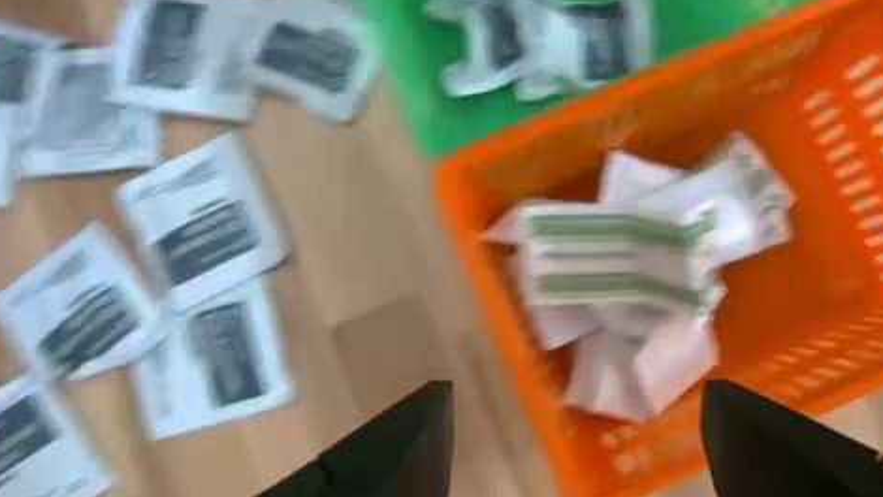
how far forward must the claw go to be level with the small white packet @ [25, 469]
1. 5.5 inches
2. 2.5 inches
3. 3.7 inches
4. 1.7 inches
3
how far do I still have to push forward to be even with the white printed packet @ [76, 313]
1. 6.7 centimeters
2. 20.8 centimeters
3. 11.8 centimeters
3
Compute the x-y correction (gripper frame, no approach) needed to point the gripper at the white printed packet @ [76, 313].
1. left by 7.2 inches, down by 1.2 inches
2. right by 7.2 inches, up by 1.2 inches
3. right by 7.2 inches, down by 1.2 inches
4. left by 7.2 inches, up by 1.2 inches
1
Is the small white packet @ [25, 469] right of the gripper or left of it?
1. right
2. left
2
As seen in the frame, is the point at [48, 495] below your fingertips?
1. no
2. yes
2
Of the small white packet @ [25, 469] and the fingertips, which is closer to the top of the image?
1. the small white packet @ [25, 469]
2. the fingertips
2
